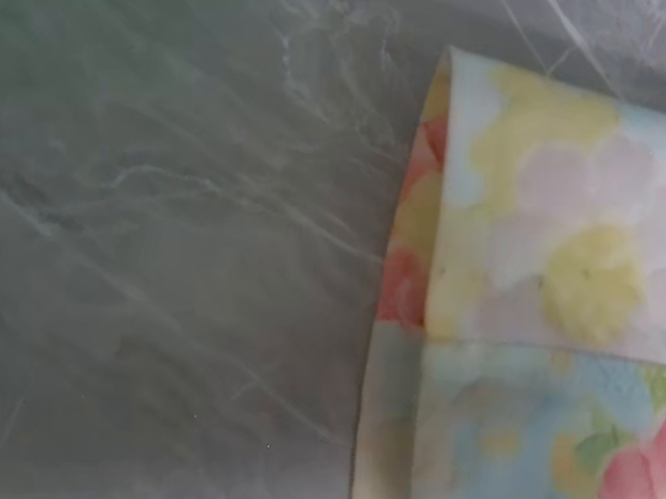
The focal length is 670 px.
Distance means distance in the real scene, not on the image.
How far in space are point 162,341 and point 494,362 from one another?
68mm

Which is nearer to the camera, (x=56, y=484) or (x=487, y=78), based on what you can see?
(x=487, y=78)

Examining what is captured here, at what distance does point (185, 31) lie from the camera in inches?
6.08

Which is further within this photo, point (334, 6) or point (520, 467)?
point (334, 6)

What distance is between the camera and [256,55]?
15.4cm

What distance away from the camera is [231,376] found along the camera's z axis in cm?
15.1

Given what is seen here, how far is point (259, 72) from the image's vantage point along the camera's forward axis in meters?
0.15

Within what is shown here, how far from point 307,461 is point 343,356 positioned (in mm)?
22

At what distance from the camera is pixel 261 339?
0.15 m

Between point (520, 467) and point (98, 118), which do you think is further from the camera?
point (98, 118)

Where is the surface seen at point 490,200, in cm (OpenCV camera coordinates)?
(2.9, -0.8, 12.2)

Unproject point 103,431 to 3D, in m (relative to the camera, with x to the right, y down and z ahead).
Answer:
(-0.042, 0.034, 0.150)

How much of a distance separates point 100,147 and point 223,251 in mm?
29

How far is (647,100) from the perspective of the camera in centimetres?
15.3

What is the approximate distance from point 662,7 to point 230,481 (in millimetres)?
143

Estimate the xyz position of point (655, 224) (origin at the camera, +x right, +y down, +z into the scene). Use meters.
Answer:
(0.062, -0.005, 0.121)

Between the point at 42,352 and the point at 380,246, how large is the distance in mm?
67

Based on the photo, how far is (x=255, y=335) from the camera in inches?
5.95

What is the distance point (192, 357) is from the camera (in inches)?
5.94

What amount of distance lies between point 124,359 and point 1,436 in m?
0.03

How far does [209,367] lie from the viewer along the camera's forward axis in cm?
15.1
